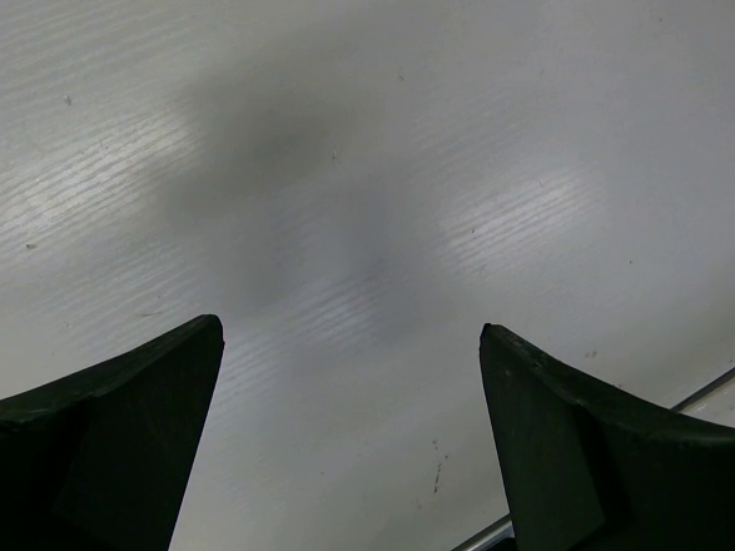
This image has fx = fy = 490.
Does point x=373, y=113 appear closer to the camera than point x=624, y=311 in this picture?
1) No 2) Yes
2
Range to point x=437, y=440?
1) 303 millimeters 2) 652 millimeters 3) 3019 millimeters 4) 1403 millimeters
1
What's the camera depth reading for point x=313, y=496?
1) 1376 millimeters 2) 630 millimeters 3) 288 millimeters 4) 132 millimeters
3
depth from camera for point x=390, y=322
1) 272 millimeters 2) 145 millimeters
1
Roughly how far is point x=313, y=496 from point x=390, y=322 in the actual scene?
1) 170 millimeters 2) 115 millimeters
2
